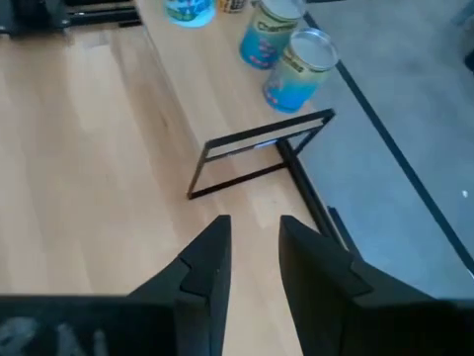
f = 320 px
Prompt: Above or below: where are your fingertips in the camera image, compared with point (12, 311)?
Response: Above

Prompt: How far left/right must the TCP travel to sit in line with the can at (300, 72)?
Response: 9.2 cm to the right

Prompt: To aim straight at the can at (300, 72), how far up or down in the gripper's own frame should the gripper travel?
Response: 3.6 cm up

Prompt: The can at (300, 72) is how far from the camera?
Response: Around 40.2 cm

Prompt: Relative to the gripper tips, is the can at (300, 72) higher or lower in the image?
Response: Higher

